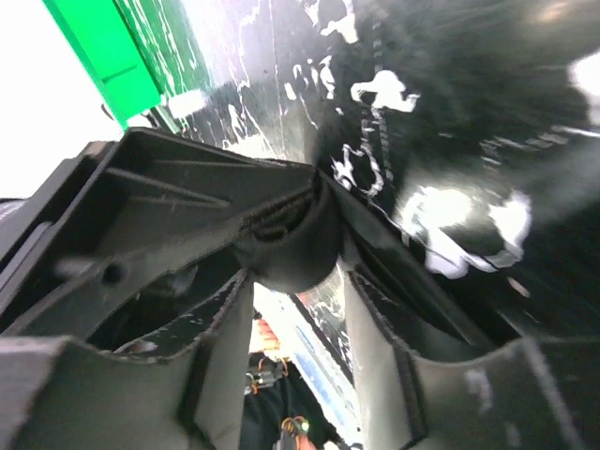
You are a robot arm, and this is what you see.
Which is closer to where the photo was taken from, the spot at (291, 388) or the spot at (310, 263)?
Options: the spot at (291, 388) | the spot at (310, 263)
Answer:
the spot at (310, 263)
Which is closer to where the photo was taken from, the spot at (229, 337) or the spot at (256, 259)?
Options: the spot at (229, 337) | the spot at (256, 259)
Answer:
the spot at (229, 337)
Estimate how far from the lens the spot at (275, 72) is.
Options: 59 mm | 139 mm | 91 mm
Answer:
139 mm
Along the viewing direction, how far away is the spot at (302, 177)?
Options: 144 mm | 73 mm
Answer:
144 mm
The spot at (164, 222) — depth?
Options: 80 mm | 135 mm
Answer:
135 mm
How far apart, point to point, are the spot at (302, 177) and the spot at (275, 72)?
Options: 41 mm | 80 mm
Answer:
41 mm
